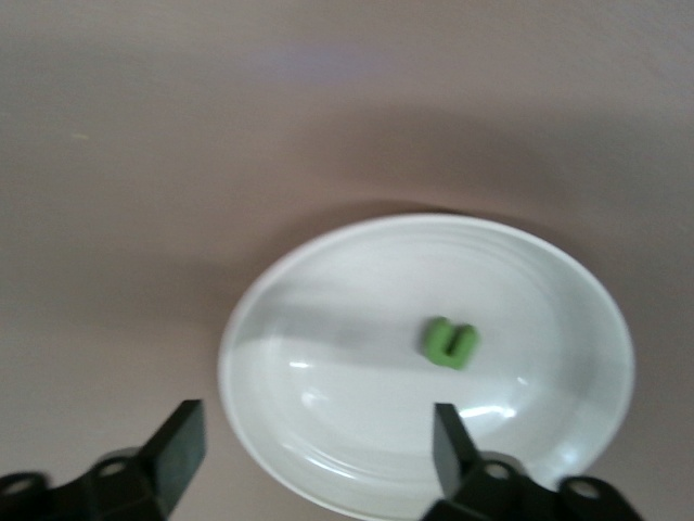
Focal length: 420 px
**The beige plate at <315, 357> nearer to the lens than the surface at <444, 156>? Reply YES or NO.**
NO.

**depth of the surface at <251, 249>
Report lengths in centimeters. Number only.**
20.5

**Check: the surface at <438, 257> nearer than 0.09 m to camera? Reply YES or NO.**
NO.

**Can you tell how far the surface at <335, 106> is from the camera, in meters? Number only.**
0.175

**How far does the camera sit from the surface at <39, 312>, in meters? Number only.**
0.230

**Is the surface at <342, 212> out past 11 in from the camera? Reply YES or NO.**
NO.

